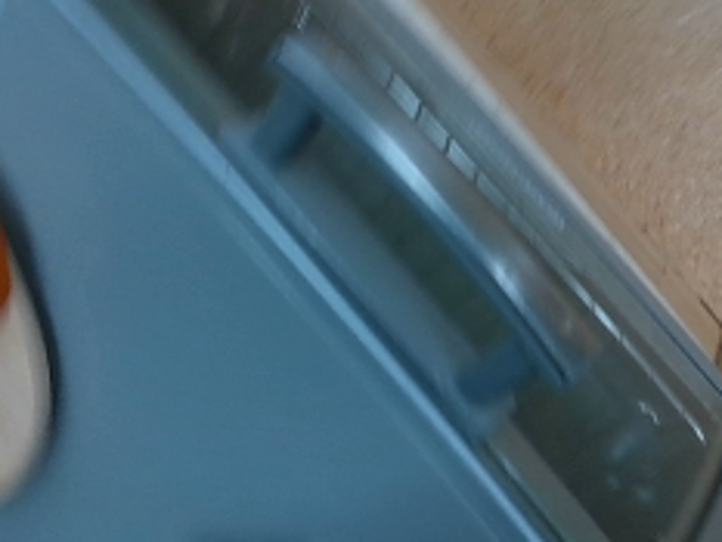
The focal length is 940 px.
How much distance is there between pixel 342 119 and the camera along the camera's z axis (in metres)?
0.269

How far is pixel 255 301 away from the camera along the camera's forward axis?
303mm

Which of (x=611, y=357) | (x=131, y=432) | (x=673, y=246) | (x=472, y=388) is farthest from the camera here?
(x=673, y=246)

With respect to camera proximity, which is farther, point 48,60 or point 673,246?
point 673,246

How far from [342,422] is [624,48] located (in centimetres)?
28.0

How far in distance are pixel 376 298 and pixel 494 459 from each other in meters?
0.062

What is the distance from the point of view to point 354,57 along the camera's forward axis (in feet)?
1.319

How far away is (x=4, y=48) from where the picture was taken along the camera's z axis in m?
0.315

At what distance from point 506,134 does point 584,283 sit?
86 mm

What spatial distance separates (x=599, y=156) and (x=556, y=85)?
4.4 centimetres

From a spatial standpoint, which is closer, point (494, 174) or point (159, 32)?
point (159, 32)

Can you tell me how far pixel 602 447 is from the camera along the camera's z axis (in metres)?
0.392

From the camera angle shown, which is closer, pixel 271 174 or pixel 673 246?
pixel 271 174

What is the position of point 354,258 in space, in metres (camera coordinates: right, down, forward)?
(-0.002, -0.004, 0.300)

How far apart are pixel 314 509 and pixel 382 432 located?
3.8cm

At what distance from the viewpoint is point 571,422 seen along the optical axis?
39.5cm

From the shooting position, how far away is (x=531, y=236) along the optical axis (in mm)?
390

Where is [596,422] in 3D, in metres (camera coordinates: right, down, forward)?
(0.098, 0.063, 0.391)

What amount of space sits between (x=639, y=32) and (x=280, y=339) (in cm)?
28.0

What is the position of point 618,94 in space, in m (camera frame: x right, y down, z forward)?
(0.134, -0.092, 0.486)

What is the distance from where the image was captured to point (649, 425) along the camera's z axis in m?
0.382

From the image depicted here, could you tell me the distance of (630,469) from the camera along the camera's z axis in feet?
1.276

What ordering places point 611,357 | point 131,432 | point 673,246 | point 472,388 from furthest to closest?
point 673,246, point 611,357, point 131,432, point 472,388
